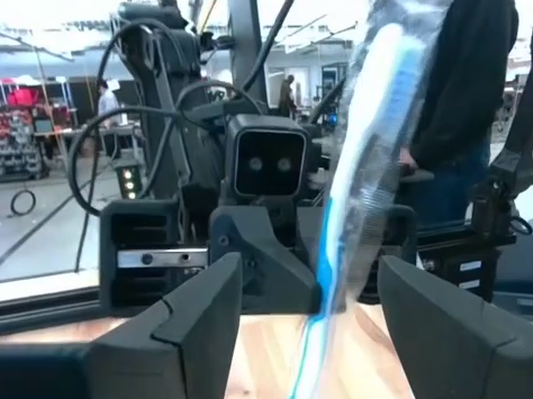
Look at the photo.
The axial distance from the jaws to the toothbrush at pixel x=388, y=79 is 3.6 cm.
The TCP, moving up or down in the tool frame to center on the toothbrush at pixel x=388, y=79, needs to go 5.4 cm up.
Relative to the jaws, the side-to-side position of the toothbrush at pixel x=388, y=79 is 2.8 cm to the right.
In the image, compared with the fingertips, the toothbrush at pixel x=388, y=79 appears higher.
